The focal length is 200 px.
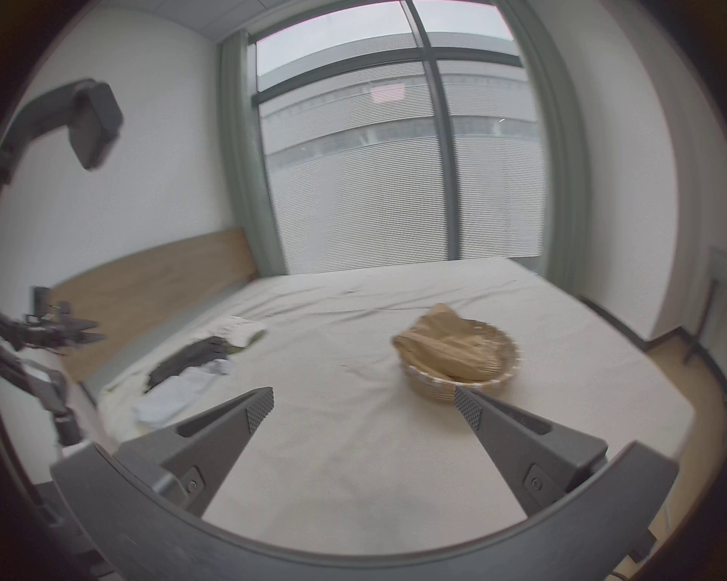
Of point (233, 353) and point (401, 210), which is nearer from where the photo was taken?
point (233, 353)

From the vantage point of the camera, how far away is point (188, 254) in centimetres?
96.5

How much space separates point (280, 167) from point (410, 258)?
1.297 m

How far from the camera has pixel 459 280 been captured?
943 millimetres

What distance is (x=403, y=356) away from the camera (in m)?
0.385

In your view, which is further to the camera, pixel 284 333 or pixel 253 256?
pixel 253 256

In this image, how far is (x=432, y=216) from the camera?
4.439 ft

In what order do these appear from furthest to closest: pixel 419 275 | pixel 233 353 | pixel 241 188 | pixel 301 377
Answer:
pixel 241 188
pixel 419 275
pixel 233 353
pixel 301 377

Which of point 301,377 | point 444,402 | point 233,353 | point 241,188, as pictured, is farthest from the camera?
point 241,188

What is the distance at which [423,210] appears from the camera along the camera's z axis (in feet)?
4.429

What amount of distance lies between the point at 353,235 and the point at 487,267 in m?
0.971

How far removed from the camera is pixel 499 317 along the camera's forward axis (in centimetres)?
58.7

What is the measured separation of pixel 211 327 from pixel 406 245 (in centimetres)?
132.7

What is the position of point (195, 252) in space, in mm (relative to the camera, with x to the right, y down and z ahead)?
(-1072, -249, 1018)

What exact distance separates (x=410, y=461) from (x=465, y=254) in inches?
53.58

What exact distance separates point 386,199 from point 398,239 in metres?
0.307

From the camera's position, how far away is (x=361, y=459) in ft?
0.903

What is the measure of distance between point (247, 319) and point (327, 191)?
1.090 meters

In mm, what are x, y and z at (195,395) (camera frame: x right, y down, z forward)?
(-495, 310, 428)

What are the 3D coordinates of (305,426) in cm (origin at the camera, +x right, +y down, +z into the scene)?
(-12.0, 28.3, 35.3)

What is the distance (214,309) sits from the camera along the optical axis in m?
1.058

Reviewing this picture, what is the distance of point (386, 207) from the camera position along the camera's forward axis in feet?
4.524
